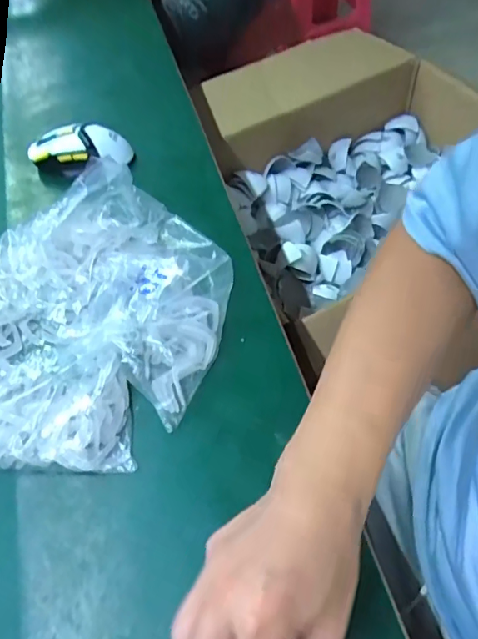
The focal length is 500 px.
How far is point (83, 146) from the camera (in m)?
0.593
